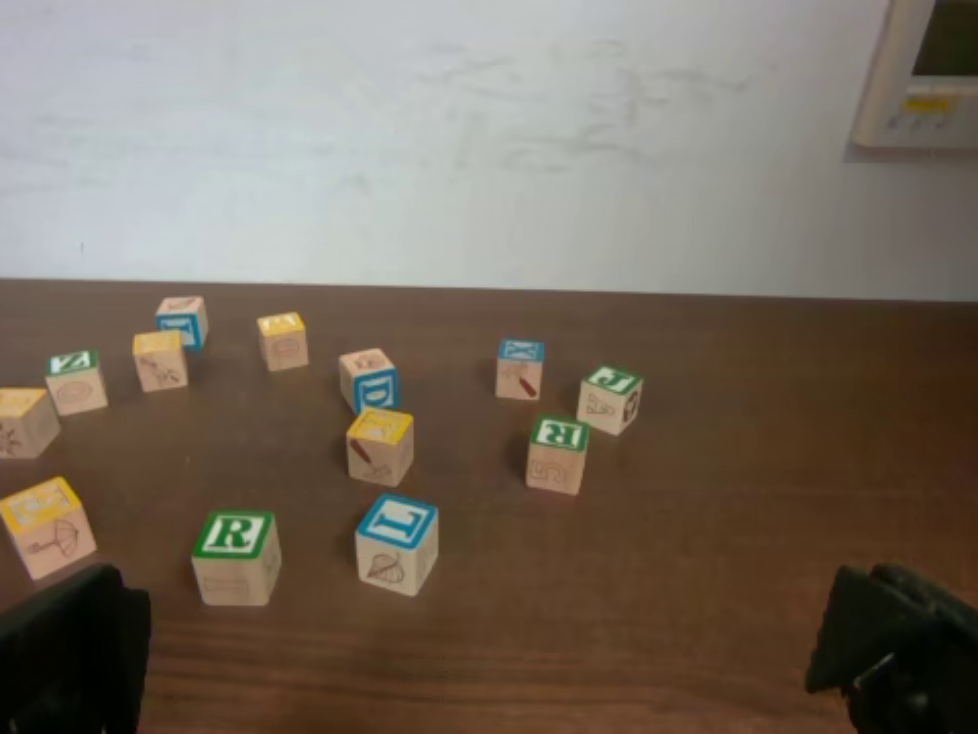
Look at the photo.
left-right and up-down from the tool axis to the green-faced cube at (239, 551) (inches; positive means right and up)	(-3.8, -5.0)
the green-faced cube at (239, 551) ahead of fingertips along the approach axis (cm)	16.0
